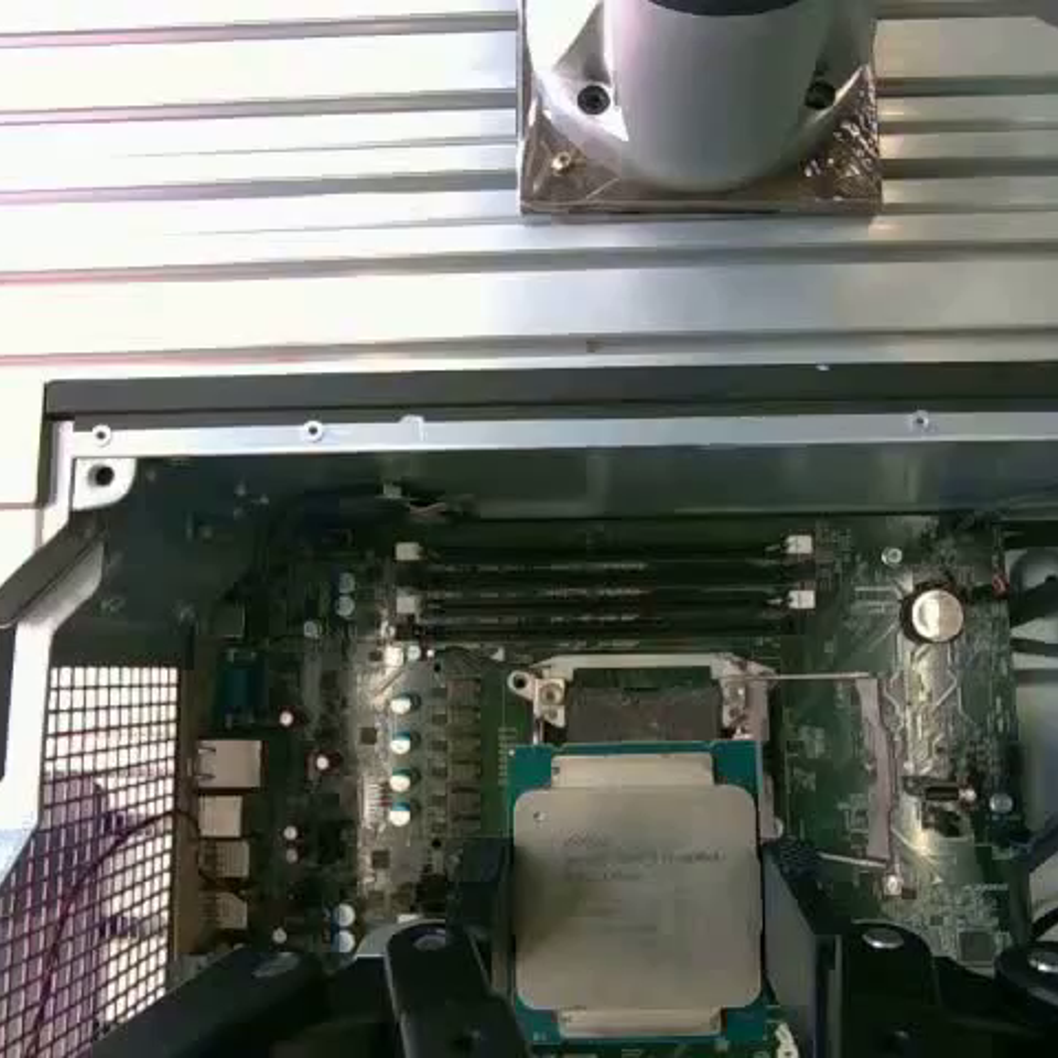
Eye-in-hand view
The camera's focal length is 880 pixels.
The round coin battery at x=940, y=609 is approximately one inch in width.
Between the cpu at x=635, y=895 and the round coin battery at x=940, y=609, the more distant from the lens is the round coin battery.
